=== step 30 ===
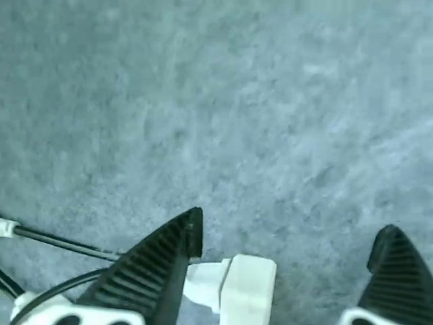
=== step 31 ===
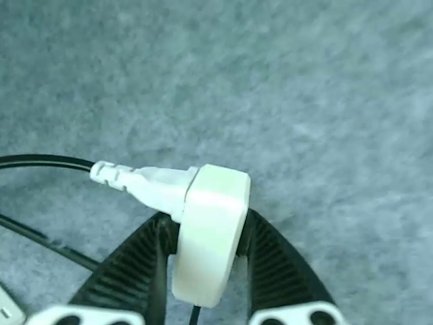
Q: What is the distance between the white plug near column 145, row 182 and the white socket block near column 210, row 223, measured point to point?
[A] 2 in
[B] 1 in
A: B
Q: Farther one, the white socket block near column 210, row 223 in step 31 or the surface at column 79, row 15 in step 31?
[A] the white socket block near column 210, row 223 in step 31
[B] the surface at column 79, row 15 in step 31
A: B
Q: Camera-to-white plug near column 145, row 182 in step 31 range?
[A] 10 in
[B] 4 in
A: B
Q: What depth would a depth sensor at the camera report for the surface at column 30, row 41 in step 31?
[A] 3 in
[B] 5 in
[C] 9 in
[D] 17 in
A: B
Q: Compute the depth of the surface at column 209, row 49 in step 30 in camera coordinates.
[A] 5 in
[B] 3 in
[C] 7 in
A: A
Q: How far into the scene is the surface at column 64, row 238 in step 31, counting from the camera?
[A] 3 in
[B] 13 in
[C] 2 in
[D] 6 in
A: D
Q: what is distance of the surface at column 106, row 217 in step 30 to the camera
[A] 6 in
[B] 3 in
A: A
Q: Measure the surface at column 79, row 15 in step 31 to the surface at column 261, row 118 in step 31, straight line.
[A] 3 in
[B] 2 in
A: A
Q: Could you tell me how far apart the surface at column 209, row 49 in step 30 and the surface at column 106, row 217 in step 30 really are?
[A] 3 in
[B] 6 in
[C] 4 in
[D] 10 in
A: C
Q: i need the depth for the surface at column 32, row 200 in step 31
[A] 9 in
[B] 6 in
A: B
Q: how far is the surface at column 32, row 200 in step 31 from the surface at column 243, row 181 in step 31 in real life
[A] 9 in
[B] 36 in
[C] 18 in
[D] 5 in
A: D
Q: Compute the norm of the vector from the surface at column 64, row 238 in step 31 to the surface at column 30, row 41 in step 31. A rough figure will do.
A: 4 in
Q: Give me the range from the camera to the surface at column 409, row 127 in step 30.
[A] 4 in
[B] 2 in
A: A
